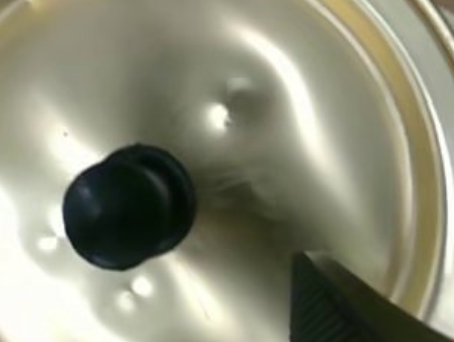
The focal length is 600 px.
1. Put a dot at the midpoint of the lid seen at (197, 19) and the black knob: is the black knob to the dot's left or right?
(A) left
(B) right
(A) left
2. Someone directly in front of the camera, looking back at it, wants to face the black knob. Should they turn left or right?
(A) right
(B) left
(A) right
